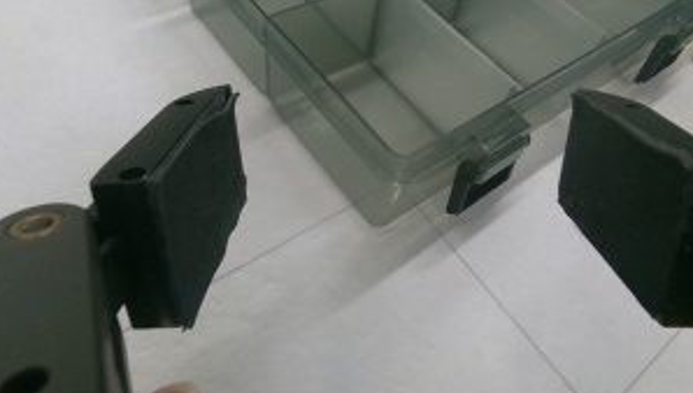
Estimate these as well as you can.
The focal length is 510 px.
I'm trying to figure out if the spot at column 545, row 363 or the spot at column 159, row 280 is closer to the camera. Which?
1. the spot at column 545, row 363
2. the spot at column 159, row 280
2
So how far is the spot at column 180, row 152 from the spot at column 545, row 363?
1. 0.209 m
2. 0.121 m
2
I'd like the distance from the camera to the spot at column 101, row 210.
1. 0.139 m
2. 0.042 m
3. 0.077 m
3
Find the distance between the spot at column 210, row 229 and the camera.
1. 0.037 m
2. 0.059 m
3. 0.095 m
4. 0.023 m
3
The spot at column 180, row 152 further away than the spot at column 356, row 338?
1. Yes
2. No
2
